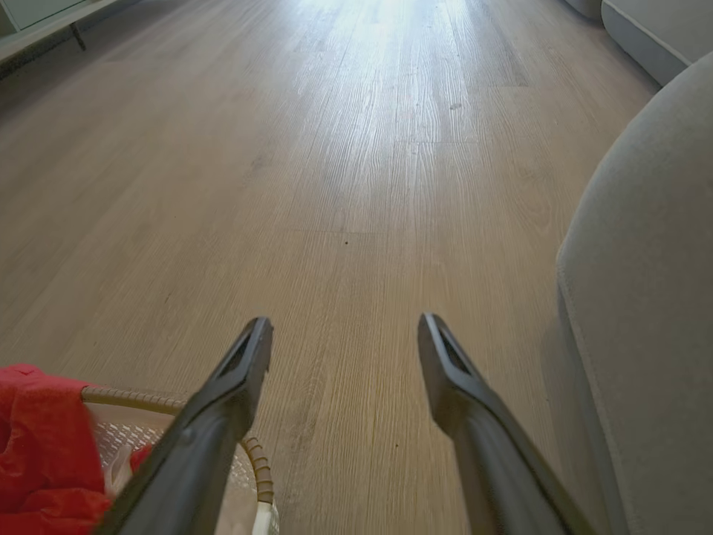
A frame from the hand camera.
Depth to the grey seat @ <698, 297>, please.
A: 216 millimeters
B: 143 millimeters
A

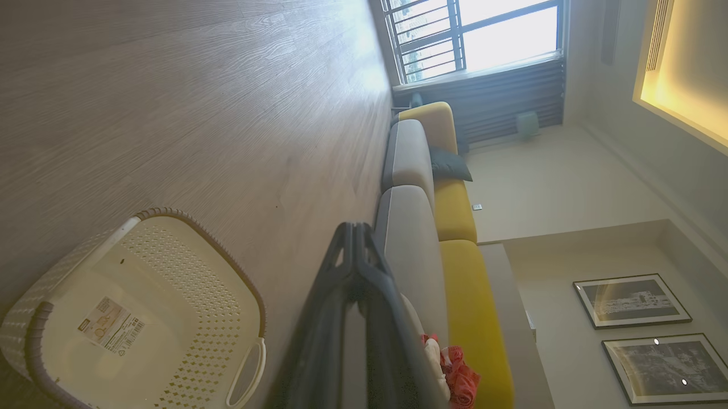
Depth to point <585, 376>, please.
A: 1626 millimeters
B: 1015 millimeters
A

